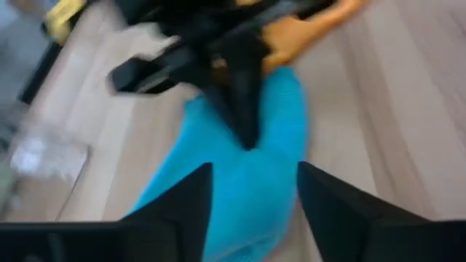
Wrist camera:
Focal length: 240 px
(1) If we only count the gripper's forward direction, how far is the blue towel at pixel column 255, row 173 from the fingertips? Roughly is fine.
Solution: about 0.05m
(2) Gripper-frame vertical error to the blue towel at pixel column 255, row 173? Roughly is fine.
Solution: 0.03m down
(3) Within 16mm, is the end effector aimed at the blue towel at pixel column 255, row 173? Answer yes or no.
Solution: no
